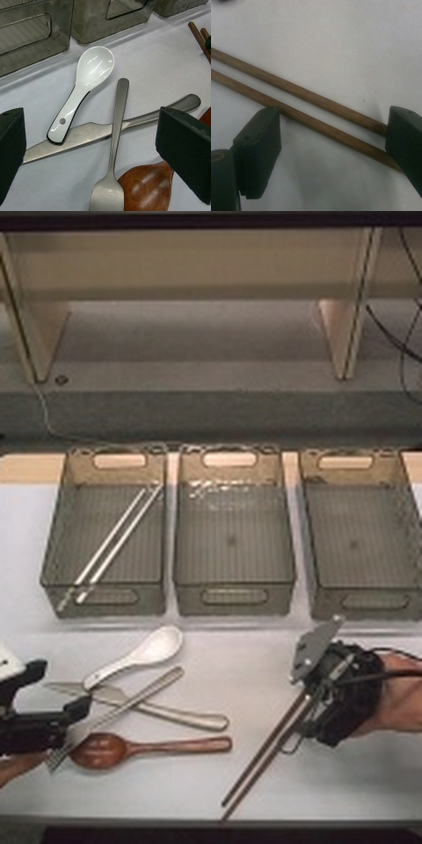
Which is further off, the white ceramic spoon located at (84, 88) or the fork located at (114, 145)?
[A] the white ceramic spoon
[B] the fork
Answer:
A
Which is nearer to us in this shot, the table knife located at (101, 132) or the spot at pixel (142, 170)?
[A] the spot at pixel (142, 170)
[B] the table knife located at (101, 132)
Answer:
A
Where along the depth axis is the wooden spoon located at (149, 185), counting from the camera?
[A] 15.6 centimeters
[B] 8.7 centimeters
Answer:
A
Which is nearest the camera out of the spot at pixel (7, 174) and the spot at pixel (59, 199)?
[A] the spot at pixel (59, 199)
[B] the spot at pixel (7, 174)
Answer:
B
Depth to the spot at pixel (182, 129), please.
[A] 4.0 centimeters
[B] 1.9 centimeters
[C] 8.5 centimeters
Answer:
C
